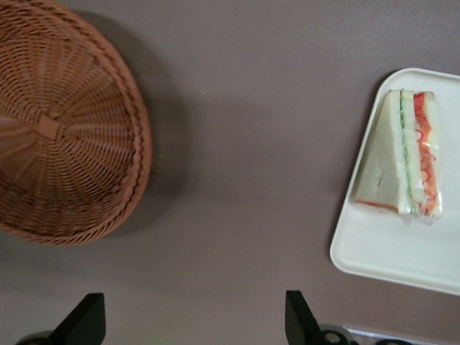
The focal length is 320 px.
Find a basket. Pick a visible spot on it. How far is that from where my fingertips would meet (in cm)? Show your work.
Where the fingertips would meet: at (217, 281), depth ≈ 16.3 cm
Basket: at (62, 127), depth ≈ 40.1 cm
Forward = object depth - fingertip depth = 40.1 - 16.3 = 23.8 cm
Right of the fingertips ≈ -21.2 cm
Down from the fingertips ≈ -11.4 cm
Total distance = sqrt(forward^2 + right^2 + down^2) = sqrt(23.8^2 + (-21.2)^2 + (-11.4)^2) = 33.9 cm
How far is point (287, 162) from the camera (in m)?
0.398
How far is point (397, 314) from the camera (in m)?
0.448
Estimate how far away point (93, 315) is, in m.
0.131
